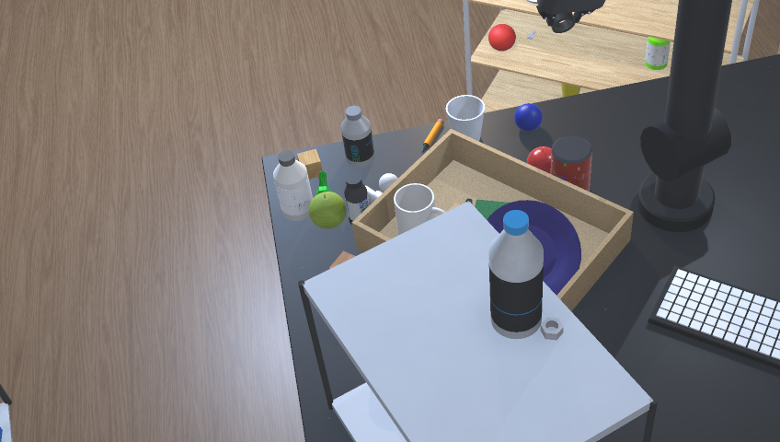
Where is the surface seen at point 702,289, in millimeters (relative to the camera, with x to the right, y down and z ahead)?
(532, 117, 1722)

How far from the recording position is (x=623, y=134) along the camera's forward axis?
2024 mm

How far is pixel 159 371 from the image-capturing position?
2.65 metres

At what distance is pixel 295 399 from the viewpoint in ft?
8.36

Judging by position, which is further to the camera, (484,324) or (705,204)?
(705,204)

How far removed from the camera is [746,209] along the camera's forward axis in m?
1.86

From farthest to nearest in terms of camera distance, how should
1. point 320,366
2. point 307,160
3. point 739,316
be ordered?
point 307,160 → point 739,316 → point 320,366

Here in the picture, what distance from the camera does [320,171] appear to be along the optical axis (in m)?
2.00

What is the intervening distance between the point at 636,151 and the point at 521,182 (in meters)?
0.25

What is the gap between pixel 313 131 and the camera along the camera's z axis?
3.24 metres

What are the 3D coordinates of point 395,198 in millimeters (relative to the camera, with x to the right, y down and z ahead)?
(11, -41, 1842)

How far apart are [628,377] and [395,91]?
218.1cm

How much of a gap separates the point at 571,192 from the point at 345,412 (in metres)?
0.58

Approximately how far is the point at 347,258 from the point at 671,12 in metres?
1.42

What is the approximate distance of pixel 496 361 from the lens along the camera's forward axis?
129.9cm

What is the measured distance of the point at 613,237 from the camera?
174.7 centimetres

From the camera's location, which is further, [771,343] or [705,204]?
[705,204]

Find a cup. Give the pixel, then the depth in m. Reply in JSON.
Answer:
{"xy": [466, 115], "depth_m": 2.054}
